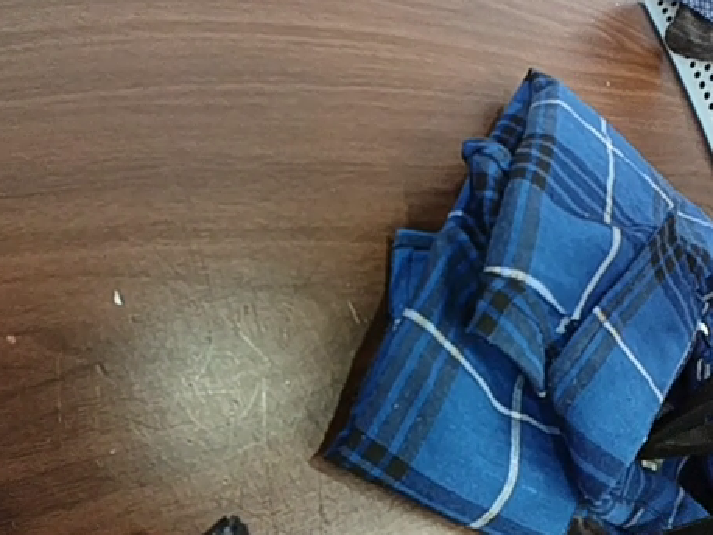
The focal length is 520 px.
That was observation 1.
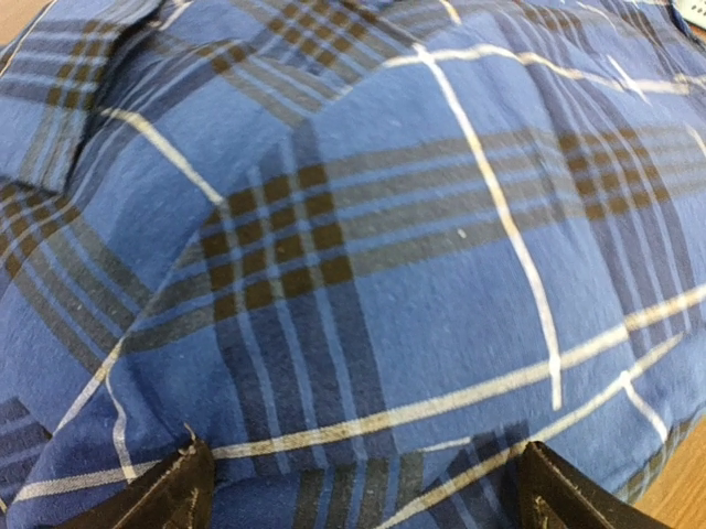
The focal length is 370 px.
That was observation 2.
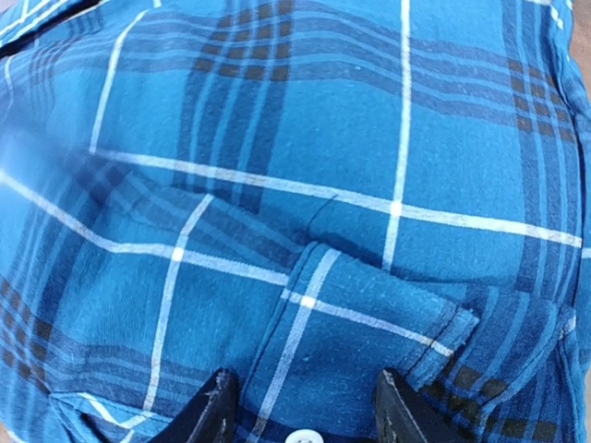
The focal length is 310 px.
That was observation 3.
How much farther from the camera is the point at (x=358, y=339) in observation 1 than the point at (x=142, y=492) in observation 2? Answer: 5in
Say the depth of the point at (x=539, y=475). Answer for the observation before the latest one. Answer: ~3in
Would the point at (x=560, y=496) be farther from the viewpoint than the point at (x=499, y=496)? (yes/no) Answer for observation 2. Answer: No
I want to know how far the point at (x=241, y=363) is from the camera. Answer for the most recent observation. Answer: ~4in
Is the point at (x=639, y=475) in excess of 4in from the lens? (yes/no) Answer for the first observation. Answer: Yes
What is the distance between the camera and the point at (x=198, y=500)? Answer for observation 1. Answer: ~6in
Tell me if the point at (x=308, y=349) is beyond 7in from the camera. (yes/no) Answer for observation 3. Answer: No
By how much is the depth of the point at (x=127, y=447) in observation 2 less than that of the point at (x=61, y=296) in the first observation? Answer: 3in
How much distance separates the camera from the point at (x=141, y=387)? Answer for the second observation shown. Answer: ~4in
